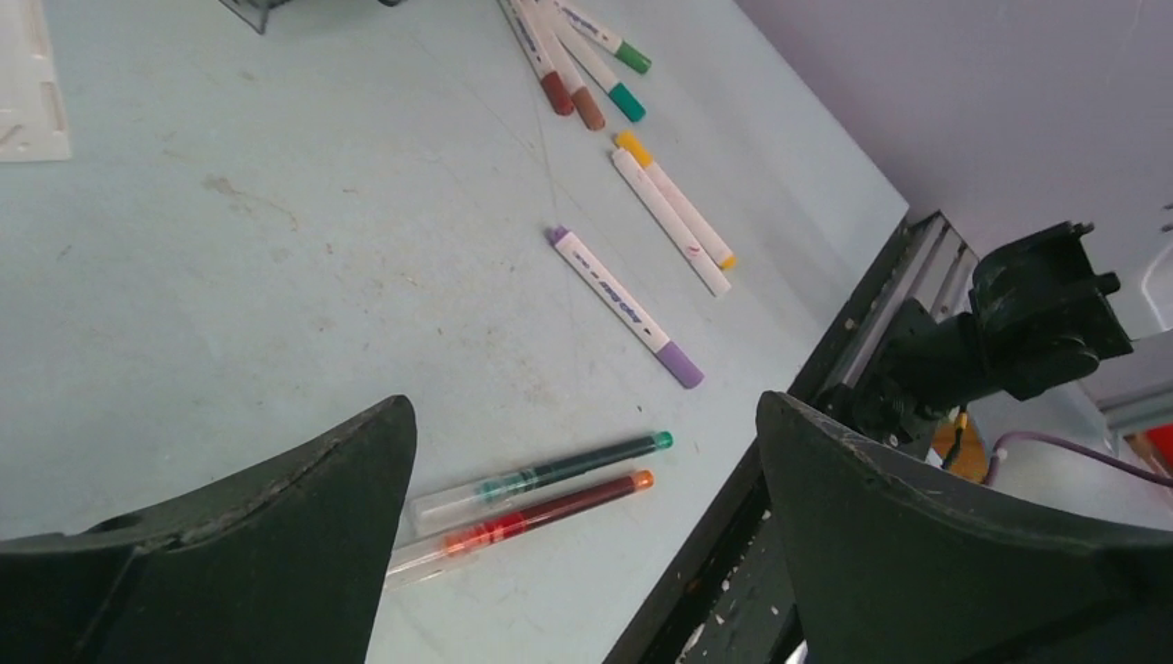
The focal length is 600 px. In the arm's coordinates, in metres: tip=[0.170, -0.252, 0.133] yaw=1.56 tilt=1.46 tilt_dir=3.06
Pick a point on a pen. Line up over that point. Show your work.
Pen: at (466, 504)
Where the gripper would land: (435, 518)
Error right in the image ≈ 0.013 m
Error up in the image ≈ 0.007 m
Image right, in the arm's axes = (cos(yaw), sin(yaw)) = (cos(1.56), sin(1.56)) = (0.011, 1.000)
Image up, in the arm's axes = (-sin(yaw), cos(yaw)) = (-1.000, 0.011)
Move = error right · image right + error up · image up = 0.013 · (0.011, 1.000) + 0.007 · (-1.000, 0.011) = (-0.007, 0.013) m
Target = tip + move = (0.170, -0.252) + (-0.007, 0.013) = (0.163, -0.239) m
Length of the move = √((-0.007)² + 0.013²) = 0.015 m
Lined up already (within 0.02 m)? 0.015 < 0.02, so yes
